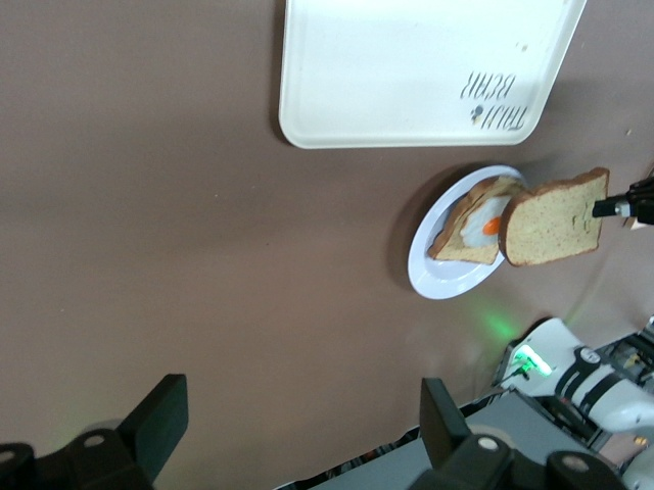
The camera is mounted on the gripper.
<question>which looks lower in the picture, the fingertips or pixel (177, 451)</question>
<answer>pixel (177, 451)</answer>
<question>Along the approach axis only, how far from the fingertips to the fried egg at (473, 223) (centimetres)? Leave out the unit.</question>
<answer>38</answer>
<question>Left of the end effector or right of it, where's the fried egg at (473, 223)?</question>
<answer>right</answer>
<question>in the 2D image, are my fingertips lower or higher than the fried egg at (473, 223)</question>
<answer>lower</answer>
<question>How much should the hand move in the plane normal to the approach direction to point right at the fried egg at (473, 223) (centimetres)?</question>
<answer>right: 20; up: 7</answer>
